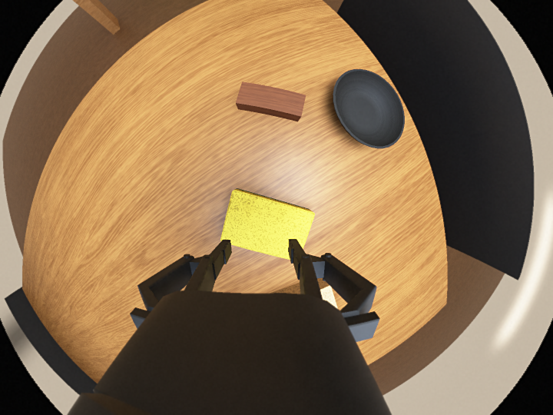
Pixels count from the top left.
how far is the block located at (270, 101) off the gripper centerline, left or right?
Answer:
0.4 inches right
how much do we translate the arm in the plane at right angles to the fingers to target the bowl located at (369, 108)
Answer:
6.0 inches right / 6.5 inches up
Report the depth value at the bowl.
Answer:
8.7 inches
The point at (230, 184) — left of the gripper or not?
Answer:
yes
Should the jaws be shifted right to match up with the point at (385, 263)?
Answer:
yes
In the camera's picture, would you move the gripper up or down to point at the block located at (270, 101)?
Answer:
up
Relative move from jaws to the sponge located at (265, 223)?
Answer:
0.1 inches right / 0.2 inches up / 2.4 inches forward
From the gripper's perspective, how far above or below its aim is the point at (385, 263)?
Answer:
3.2 inches down
